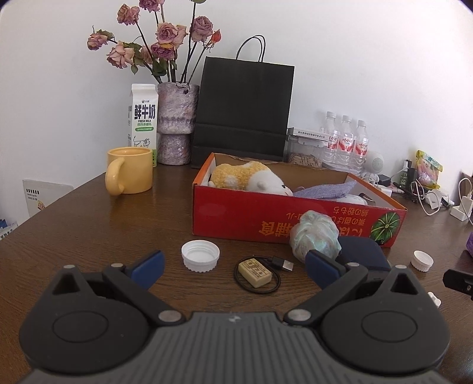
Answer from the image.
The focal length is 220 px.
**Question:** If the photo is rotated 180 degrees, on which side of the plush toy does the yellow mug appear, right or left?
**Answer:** right

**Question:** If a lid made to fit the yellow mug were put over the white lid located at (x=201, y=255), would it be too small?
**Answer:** no

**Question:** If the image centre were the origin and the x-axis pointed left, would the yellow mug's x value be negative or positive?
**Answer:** positive

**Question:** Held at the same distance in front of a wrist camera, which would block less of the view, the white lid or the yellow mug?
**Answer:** the white lid

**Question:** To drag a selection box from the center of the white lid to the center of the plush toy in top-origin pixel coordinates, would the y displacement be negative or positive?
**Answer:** negative

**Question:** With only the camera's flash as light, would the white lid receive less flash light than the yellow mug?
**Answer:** no

